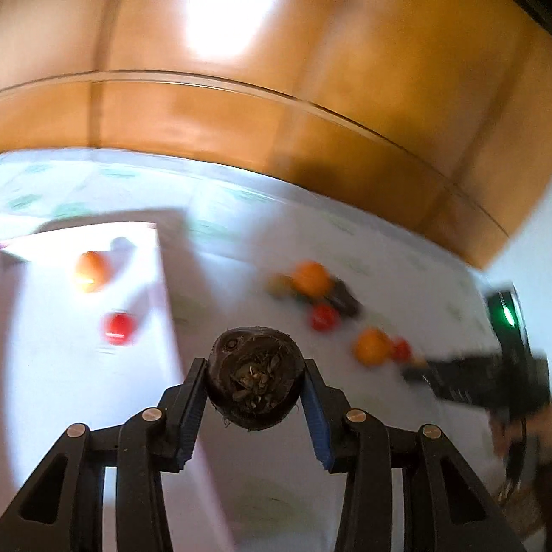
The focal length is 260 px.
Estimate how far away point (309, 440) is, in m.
0.185
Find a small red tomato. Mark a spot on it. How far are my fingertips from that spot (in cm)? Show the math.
Where the fingertips would meet: at (252, 363), depth ≈ 13.1 cm
Small red tomato: at (324, 317), depth ≈ 25.1 cm
Forward = object depth - fingertip depth = 25.1 - 13.1 = 12.0 cm
Right of the fingertips ≈ 7.1 cm
Down from the fingertips ≈ -1.4 cm
Total distance = sqrt(forward^2 + right^2 + down^2) = sqrt(12.0^2 + 7.1^2 + (-1.4)^2) = 14.0 cm
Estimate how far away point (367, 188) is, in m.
0.472
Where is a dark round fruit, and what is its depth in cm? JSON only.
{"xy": [255, 367], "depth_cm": 10.0}
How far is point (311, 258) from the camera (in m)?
0.334
